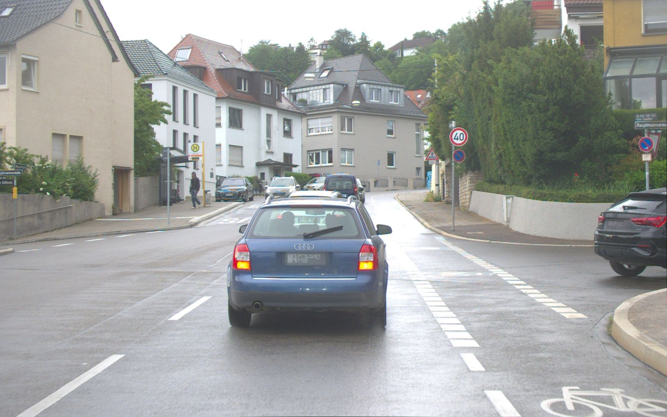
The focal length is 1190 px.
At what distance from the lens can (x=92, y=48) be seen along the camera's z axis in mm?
51393

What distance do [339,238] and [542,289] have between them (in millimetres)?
7173

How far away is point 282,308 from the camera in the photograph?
38.8 feet

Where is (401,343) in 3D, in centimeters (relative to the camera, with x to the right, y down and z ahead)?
(71, 140, 1207)

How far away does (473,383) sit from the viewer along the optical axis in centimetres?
948

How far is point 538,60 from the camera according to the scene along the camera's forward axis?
3813cm

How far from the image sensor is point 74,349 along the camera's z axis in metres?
11.6

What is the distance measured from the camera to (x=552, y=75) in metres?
37.7

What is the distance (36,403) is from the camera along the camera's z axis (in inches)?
338

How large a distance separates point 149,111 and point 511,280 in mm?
46874

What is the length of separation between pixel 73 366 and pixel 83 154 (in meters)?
41.6

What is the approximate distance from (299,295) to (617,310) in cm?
537

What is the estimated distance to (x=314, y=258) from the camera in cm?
1184

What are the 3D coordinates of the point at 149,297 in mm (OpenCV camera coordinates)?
(-2617, 1344, 17184)

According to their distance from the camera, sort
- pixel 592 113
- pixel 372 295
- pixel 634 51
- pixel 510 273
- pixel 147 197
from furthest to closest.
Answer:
pixel 147 197 → pixel 634 51 → pixel 592 113 → pixel 510 273 → pixel 372 295

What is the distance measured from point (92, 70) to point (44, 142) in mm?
4600

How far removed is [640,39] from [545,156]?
644 cm

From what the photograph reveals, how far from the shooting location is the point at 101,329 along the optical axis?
13.2m

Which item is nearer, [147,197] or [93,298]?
[93,298]

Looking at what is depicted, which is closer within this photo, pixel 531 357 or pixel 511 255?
pixel 531 357

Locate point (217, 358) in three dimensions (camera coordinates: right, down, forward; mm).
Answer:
(-1039, 1401, 10907)

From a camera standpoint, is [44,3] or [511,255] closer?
[511,255]

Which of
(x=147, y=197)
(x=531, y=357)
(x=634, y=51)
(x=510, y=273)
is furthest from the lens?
(x=147, y=197)
